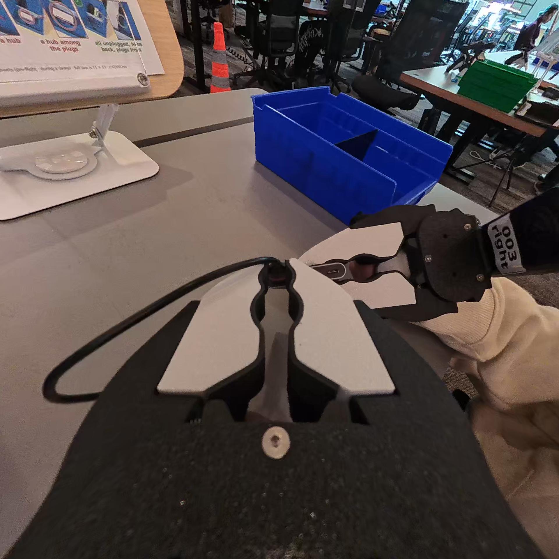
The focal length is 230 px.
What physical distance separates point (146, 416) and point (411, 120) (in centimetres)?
399.1

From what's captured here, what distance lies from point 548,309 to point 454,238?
22.0 cm

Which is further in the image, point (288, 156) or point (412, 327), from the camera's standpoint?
point (288, 156)

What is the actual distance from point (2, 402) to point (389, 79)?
3076mm

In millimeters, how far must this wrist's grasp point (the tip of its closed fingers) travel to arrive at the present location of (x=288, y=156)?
322

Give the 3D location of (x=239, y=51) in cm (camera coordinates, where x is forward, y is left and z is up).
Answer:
(335.1, 57.2, 325.1)

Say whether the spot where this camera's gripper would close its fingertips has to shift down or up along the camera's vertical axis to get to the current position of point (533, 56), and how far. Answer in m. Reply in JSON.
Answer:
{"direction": "up", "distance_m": 1.544}

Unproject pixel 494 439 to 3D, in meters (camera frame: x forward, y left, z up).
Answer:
(0.306, -0.281, -0.208)

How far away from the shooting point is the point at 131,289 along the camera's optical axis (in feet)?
0.850

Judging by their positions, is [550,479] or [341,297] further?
[550,479]

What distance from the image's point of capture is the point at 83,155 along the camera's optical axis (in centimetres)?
36.5

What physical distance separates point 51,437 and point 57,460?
0.058ft

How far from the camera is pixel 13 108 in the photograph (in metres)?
0.222

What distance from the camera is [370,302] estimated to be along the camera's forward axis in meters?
0.178

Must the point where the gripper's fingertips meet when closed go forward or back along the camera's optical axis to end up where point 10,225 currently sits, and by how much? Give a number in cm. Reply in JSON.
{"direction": "forward", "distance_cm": 13.9}

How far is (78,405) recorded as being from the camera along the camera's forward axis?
191 millimetres

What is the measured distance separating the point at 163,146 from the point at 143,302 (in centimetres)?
34.1

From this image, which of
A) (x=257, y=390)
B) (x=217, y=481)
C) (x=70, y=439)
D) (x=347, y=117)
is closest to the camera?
(x=217, y=481)

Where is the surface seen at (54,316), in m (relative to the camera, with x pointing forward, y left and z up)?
(0.229, 0.220, -0.036)

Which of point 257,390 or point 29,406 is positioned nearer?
point 257,390

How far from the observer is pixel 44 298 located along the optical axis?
237mm

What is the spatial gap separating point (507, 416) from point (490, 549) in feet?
1.404

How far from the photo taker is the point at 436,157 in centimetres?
41.4

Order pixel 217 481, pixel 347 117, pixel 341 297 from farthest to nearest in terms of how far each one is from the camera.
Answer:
pixel 347 117 → pixel 341 297 → pixel 217 481

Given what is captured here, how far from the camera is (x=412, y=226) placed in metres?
0.185

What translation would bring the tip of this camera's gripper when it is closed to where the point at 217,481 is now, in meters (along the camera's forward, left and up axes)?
(-0.100, 0.010, -0.047)

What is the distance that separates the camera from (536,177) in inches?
103.87
